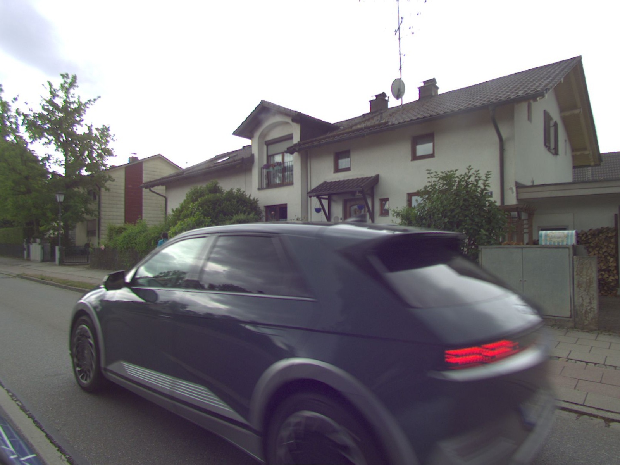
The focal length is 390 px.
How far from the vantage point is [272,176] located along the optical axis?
1724cm

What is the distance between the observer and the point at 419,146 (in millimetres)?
12517

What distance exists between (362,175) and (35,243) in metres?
26.3

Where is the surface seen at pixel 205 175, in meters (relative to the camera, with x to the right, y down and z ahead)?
(-5.24, -2.77, 19.29)

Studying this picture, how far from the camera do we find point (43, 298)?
10000 mm

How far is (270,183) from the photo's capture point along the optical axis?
17.3 meters

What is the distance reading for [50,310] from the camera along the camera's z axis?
8.17 m

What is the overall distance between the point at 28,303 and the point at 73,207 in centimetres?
1993

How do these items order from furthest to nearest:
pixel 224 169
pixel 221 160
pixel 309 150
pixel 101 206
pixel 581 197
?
pixel 101 206 → pixel 221 160 → pixel 224 169 → pixel 309 150 → pixel 581 197

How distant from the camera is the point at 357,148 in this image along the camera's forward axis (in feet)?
45.5

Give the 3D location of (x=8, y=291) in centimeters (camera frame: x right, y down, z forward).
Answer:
(-910, 173, 1153)

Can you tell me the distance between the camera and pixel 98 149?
95.7ft

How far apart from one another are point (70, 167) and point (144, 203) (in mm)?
6941

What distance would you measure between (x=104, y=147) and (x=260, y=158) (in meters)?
18.1

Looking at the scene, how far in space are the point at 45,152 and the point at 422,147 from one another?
1050 inches

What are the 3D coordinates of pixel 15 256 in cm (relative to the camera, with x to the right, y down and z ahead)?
(-2246, 178, 2912)

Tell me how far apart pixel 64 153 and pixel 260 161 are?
809 inches

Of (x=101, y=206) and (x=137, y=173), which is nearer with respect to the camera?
(x=101, y=206)

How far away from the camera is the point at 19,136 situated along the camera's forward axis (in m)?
24.3

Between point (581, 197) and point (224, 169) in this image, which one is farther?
point (224, 169)

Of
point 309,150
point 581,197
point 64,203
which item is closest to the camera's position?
point 581,197

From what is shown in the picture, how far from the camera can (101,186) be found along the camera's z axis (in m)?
28.4
